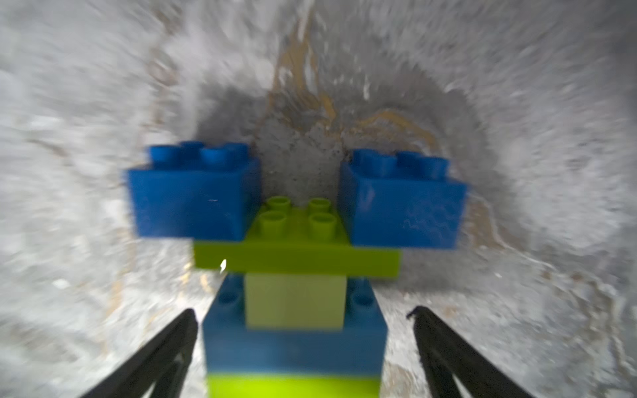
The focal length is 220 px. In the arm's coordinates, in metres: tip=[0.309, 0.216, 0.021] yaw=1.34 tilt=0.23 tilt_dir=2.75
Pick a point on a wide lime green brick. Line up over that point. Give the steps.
Wide lime green brick: at (226, 386)
Spot straight below the gripper: (310, 322)
Error right in the image ≈ -0.029 m
Error up in the image ≈ -0.007 m
Image right, in the arm's axes = (cos(yaw), sin(yaw)) = (cos(1.34), sin(1.34)) = (0.229, 0.973)
Image up, in the arm's axes = (-sin(yaw), cos(yaw)) = (-0.973, 0.229)
Move = error right × image right + error up × image up = -0.029 × (0.229, 0.973) + (-0.007) × (-0.973, 0.229) = (0.000, -0.030) m
Goal = tip + move = (0.309, 0.216) + (0.000, -0.030) = (0.309, 0.186) m
Length of the move = √(0.000² + (-0.030)²) = 0.030 m
Already lined up (within 0.02 m)? 0.030 ≥ 0.02, so no
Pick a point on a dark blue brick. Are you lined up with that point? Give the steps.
Dark blue brick: at (195, 192)
Spot straight below the gripper: (310, 322)
Error right in the image ≈ -0.034 m
Error up in the image ≈ 0.057 m
Image right, in the arm's axes = (cos(yaw), sin(yaw)) = (cos(1.34), sin(1.34)) = (0.229, 0.973)
Image up, in the arm's axes = (-sin(yaw), cos(yaw)) = (-0.973, 0.229)
Move = error right × image right + error up × image up = -0.034 × (0.229, 0.973) + 0.057 × (-0.973, 0.229) = (-0.063, -0.020) m
Goal = tip + move = (0.309, 0.216) + (-0.063, -0.020) = (0.246, 0.196) m
Length of the move = √((-0.063)² + (-0.020)²) = 0.066 m
Lined up (within 0.02 m)? 0.066 ≥ 0.02, so no
